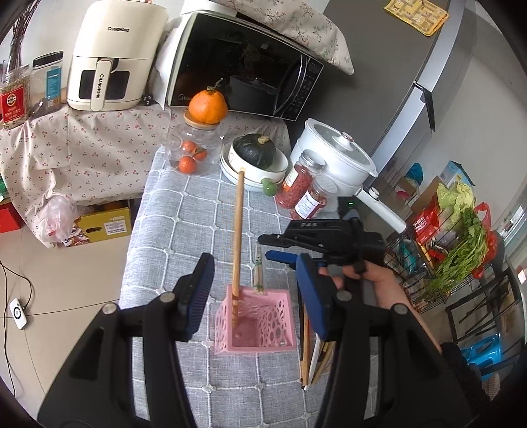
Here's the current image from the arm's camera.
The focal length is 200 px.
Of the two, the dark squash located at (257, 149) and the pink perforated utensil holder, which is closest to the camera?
the pink perforated utensil holder

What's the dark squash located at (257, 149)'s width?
106 millimetres

